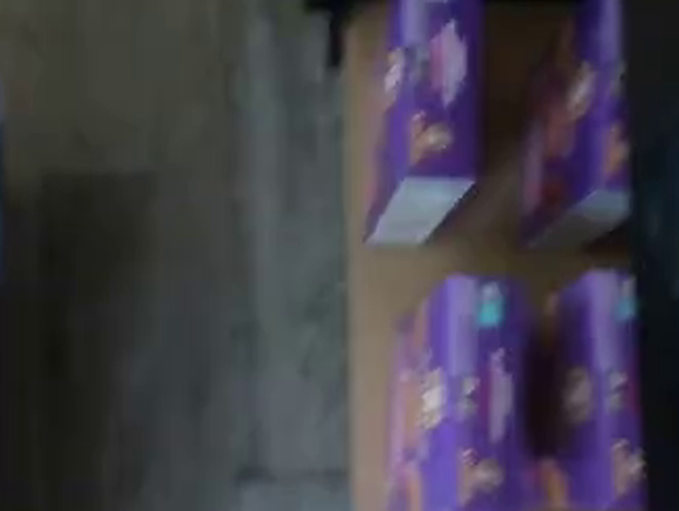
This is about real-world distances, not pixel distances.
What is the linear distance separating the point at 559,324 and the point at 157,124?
0.387 metres

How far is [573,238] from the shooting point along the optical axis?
0.898 m

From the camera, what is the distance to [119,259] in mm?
987

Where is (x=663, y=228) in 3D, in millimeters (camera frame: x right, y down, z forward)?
(82, -7, 316)

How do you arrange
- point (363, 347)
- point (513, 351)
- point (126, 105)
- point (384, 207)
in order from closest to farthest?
point (513, 351) → point (384, 207) → point (363, 347) → point (126, 105)

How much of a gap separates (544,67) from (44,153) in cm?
39.5

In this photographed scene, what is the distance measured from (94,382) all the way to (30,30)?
0.944 feet

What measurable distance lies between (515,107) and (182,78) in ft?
0.887

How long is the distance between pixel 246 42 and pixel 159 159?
122mm

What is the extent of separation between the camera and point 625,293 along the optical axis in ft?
2.379

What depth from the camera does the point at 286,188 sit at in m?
1.015

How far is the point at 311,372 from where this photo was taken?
0.987 meters

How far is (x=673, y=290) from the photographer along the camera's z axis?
0.309m

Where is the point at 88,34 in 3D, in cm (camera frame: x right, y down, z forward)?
(-20.2, -17.7, 102.2)

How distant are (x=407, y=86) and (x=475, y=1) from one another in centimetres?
6.6

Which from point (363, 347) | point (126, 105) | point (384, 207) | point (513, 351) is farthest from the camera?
point (126, 105)

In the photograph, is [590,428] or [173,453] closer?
[590,428]

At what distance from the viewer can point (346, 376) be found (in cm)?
98.8

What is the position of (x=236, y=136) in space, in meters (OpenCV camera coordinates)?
(-0.083, -0.096, 1.019)

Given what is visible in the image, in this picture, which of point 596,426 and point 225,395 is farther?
point 225,395

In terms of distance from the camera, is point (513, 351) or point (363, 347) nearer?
point (513, 351)

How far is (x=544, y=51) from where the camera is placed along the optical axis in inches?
35.40

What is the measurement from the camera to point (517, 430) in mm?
710
